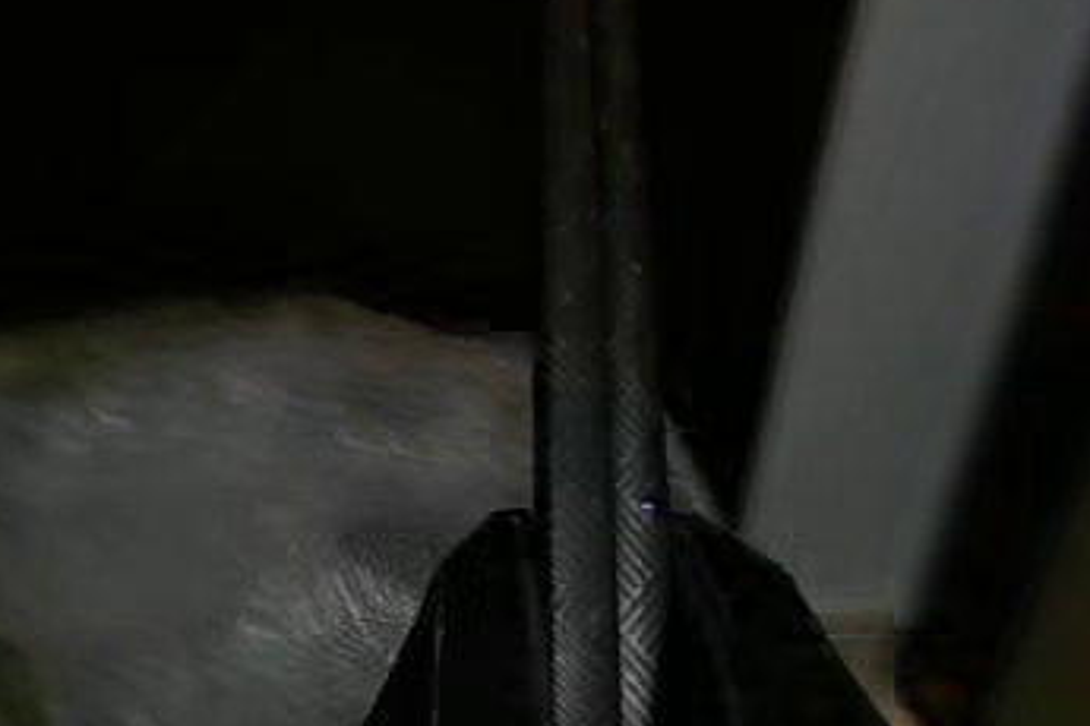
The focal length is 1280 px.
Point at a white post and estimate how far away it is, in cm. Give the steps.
Position in the image: (946, 99)
Opposite edges: (844, 57), (1075, 133)
Span in the image = √((1075 − 844)² + (133 − 57)²) = 243 px
Real span ≈ 17.0 cm
Depth = focal length × real span / span in the image = 1280 × 17.0 / 243 = 89.5 cm
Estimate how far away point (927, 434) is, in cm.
99.9
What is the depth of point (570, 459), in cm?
9.4
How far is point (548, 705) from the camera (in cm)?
7.7
